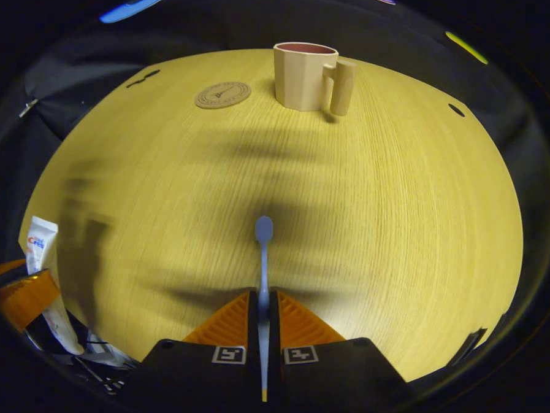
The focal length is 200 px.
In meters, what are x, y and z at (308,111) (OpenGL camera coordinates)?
(0.047, 0.142, -0.232)

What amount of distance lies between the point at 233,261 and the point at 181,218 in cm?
7.0

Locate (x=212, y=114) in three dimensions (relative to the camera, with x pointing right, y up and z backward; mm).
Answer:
(-84, 145, -236)

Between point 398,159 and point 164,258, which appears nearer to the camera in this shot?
point 164,258

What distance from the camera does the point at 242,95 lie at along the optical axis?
0.25m

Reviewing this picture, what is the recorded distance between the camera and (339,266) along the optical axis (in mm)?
154

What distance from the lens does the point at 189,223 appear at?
17.2cm

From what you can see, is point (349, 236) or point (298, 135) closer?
point (349, 236)

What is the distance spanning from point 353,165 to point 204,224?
16.5 centimetres

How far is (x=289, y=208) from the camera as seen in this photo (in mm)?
176

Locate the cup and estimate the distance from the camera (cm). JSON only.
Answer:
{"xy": [305, 76], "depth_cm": 18.0}

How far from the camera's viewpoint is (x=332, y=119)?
0.739 ft

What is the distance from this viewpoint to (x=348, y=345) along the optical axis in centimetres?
6.4

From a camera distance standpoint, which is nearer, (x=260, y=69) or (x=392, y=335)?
(x=392, y=335)

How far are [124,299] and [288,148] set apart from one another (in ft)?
0.85

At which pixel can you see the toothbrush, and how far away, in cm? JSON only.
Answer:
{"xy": [263, 278], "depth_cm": 14.2}

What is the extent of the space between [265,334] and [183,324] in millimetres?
82

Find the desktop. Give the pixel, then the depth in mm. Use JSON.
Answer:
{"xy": [389, 217], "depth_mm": 171}

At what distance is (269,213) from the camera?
0.573 feet

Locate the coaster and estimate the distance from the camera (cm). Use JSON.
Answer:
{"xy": [222, 95], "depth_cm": 25.3}

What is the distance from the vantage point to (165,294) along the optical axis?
144mm
